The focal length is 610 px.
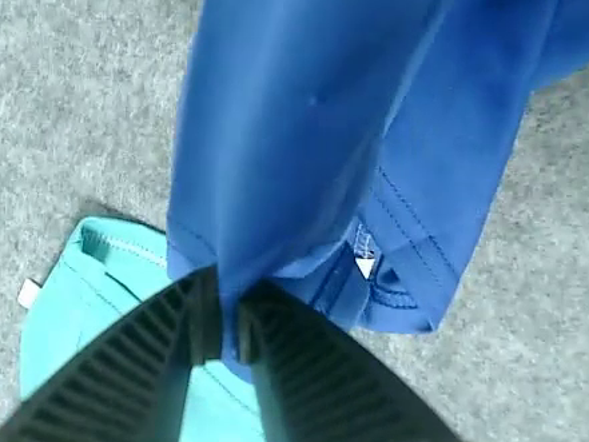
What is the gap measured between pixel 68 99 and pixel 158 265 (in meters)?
0.07

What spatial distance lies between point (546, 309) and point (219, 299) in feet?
0.51

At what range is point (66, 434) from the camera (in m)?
0.09

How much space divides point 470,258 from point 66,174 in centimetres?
15.7

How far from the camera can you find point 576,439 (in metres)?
0.26

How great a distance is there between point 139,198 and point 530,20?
0.492ft

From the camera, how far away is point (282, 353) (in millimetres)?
108

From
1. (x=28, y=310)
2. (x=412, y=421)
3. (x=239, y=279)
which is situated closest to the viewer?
(x=412, y=421)

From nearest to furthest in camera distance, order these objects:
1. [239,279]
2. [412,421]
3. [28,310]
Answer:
1. [412,421]
2. [239,279]
3. [28,310]

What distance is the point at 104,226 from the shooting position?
0.24 metres

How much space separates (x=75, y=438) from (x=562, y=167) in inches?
7.43

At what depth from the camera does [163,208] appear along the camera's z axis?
237 millimetres

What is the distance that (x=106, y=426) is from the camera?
0.09 m

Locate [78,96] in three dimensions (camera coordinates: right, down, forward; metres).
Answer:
(-0.082, -0.047, 0.223)

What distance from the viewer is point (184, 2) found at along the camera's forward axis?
0.674ft

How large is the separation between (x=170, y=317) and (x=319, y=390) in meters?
0.03

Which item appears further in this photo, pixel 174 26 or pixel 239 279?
pixel 174 26

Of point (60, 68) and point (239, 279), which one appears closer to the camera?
point (239, 279)

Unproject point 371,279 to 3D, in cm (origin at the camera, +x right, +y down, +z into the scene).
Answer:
(2.7, 2.0, 21.5)

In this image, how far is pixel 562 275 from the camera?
234mm

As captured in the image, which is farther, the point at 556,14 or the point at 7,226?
the point at 7,226

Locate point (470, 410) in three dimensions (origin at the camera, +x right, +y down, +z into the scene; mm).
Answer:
(70, 76, 257)

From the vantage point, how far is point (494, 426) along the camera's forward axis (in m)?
0.26
